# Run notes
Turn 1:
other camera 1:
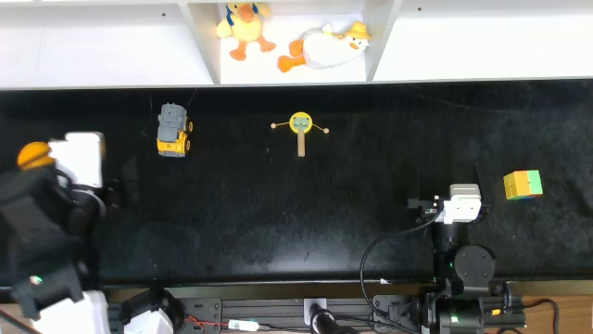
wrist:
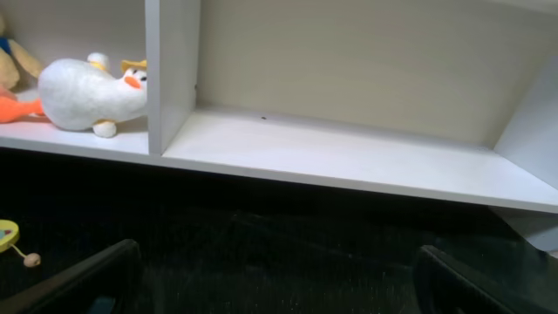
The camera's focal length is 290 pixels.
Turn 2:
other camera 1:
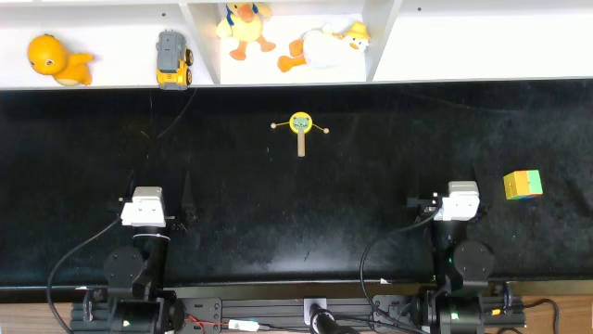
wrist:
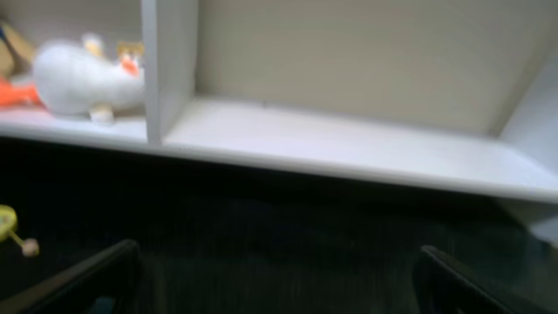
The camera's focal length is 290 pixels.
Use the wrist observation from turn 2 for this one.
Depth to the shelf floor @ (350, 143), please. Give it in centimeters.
38 cm from the camera.
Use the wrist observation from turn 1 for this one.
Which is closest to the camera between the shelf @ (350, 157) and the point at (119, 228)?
It's the point at (119, 228).
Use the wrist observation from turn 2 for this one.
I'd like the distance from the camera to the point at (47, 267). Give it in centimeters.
26 cm, roughly.
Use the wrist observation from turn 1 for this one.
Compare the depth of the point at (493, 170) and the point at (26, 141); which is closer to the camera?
It looks like the point at (26, 141) is nearer.
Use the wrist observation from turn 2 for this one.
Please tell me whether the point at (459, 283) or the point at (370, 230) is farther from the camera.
The point at (370, 230), by depth.
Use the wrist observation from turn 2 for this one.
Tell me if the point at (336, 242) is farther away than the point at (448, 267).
yes
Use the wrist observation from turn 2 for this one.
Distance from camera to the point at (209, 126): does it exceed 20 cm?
yes
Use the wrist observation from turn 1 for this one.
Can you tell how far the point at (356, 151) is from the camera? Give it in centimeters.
Its depth is about 41 cm.
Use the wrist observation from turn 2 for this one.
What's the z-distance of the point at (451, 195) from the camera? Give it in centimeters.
The depth is 48 cm.
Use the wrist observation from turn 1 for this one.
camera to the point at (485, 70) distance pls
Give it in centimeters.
Maybe 48 cm.
